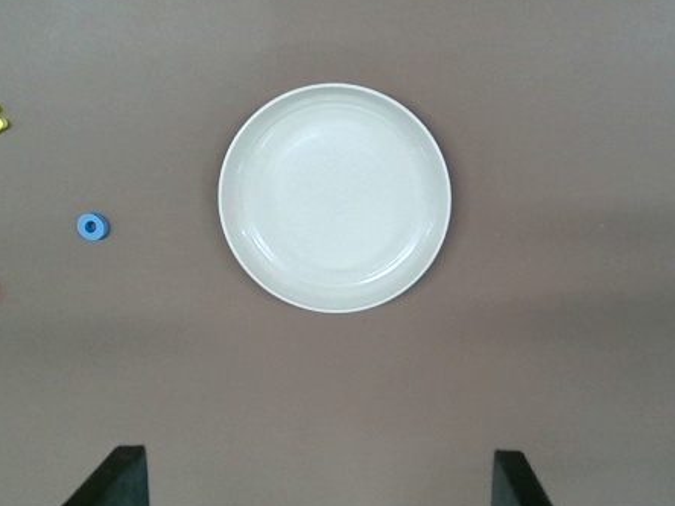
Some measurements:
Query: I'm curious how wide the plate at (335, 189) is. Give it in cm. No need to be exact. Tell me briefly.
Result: About 20 cm across.
